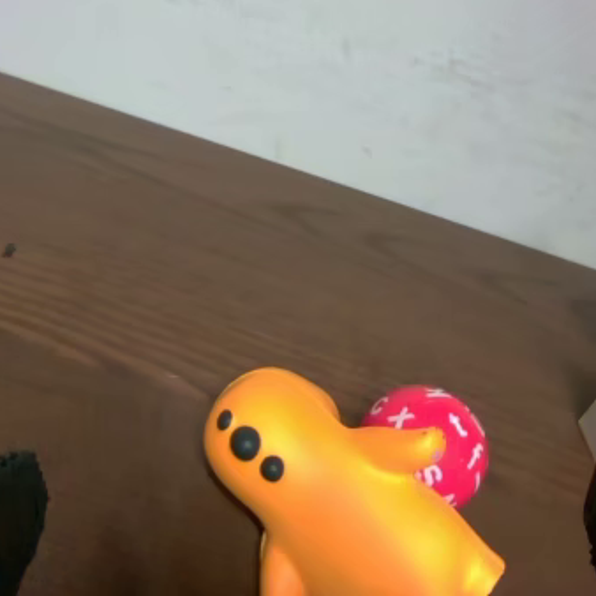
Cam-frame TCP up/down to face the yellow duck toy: Down.
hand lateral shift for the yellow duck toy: 2.3 cm right.
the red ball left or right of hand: Right.
